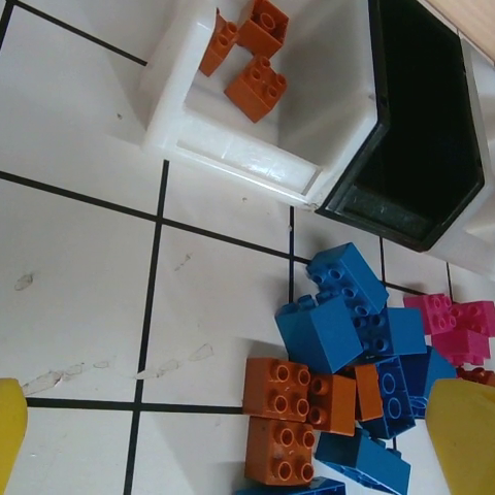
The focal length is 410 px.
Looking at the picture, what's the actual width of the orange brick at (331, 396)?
Around 0.026 meters
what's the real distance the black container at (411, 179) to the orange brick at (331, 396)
Around 0.202 meters
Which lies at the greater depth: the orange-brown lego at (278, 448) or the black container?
The black container
